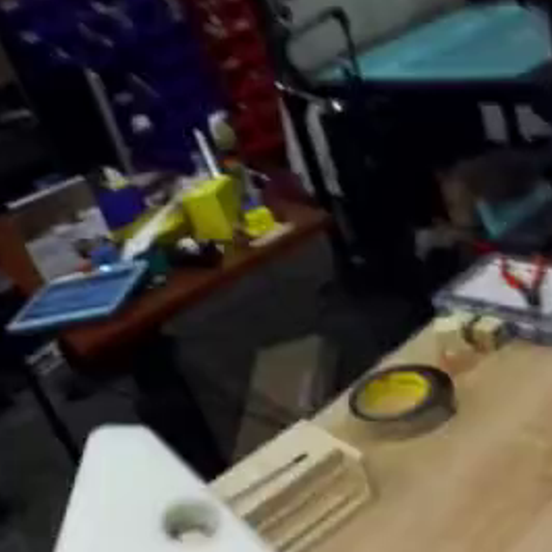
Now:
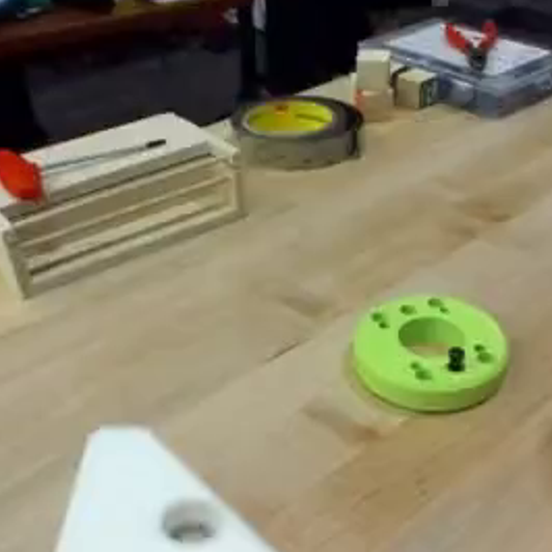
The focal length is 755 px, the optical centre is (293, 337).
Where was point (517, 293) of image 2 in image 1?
out of view
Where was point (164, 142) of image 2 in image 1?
[306, 455]
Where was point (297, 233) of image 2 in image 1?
[422, 507]
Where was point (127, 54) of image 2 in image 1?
hidden
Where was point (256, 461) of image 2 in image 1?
out of view
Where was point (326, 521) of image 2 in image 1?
out of view
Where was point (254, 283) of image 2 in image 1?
out of view
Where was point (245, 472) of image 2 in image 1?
out of view
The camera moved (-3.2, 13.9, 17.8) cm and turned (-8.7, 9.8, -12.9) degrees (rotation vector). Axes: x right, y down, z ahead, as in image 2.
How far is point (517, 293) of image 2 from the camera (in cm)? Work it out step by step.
Match in image 1: out of view, so can't triangulate
Depth by eye ≈ 50.1 cm
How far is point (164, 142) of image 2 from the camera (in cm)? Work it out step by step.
Match in image 1: (306, 455)
Lens distortion: small
Without the rotation = (306, 455) rotated by (8.7, -9.8, 12.9) degrees = (163, 326)
Parallax in y = 326 − 142 = 184 px
Pixels from centre = 326 − 337 = -11 px
Depth = (focal length × move down − pixels from centre × move ahead) / parallax = (755 × 13.9 − (-11) × 17.8) / 184 = (10494.5 − (-195.8)) / 184 = 10690.3 / 184 = 58.1 cm
